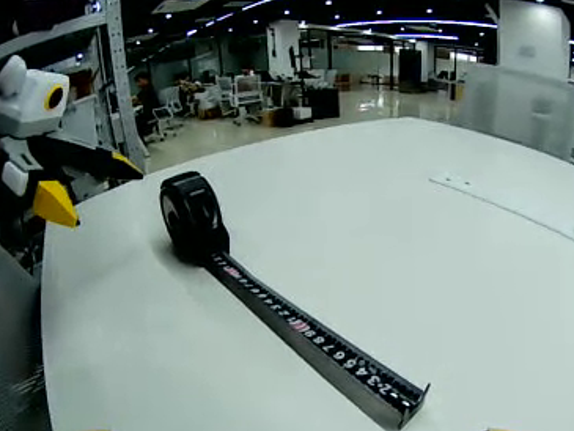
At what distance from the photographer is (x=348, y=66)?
19.082 feet

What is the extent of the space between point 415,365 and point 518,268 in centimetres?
18.8

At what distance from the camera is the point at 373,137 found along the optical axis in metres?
0.823

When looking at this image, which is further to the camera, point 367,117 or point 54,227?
point 367,117

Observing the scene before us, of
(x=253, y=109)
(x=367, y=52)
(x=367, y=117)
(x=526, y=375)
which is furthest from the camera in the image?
(x=367, y=52)

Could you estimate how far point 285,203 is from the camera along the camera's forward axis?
0.458 meters

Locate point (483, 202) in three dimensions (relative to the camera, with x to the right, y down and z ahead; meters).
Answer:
(0.294, -0.032, 0.441)

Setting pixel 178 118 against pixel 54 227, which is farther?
pixel 178 118

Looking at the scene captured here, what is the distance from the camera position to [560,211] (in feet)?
1.369

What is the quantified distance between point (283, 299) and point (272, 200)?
229 millimetres

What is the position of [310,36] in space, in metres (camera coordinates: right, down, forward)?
(0.401, -3.460, 5.727)

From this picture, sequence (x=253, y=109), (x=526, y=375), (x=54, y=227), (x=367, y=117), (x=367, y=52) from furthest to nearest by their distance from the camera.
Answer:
(x=367, y=52), (x=253, y=109), (x=367, y=117), (x=54, y=227), (x=526, y=375)

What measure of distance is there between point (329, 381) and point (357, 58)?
6537mm

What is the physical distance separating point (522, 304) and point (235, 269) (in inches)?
10.75

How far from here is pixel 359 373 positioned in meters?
0.183

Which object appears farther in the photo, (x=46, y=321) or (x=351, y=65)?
(x=351, y=65)

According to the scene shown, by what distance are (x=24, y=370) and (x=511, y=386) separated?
0.409 meters

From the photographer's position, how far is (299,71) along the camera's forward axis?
17.123ft

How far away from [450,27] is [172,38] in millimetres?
5287

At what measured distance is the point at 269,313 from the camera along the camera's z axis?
0.808 feet

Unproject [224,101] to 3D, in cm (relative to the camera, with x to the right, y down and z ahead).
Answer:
(-105.7, -196.5, 537.2)

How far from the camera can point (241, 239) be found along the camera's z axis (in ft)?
1.235

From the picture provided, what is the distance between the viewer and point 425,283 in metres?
0.278
